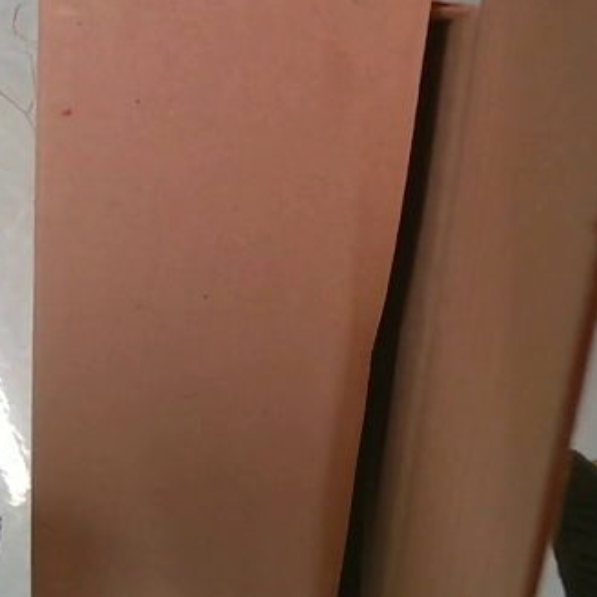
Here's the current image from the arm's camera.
the paper box at (217, 303) sideways distance from gripper (centimeters; count right as positive): -0.6
viewer distance to the paper box at (217, 303) (centimeters): 7.8
vertical end effector jog to the paper box at (217, 303) in wrist frame (centimeters; use signs: + is down): -3.1
